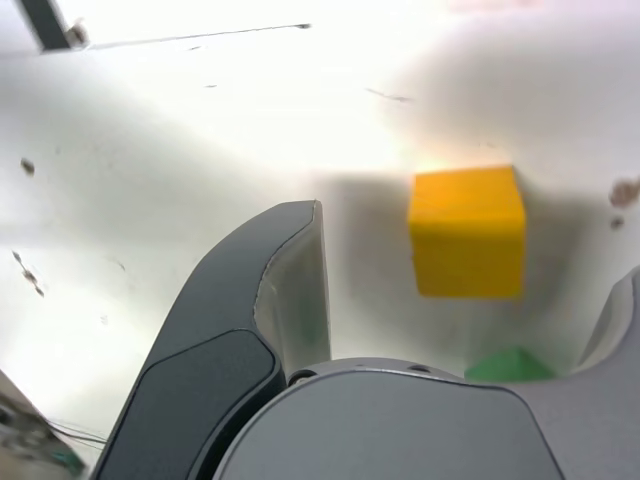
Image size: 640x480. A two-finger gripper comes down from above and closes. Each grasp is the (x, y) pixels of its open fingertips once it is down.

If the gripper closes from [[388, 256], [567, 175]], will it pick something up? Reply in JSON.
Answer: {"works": true}

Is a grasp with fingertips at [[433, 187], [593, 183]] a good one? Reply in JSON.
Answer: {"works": false, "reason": "finger_hits_object"}

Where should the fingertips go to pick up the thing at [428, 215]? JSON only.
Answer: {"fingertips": [[392, 223], [543, 214]]}

